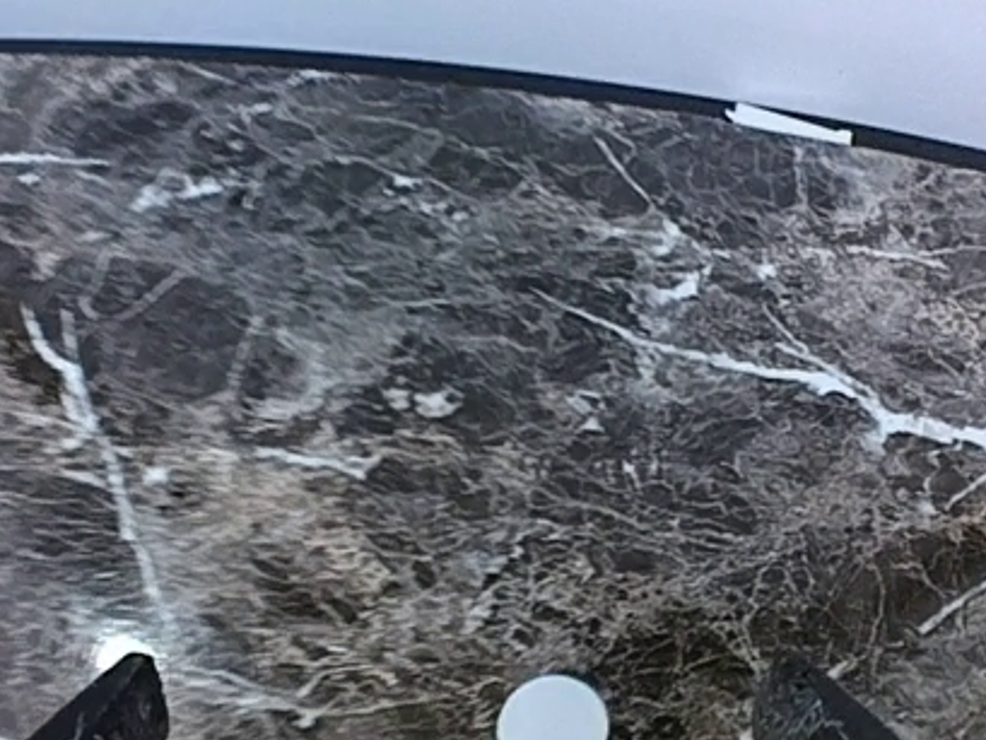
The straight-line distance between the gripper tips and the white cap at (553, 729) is 16 centimeters.
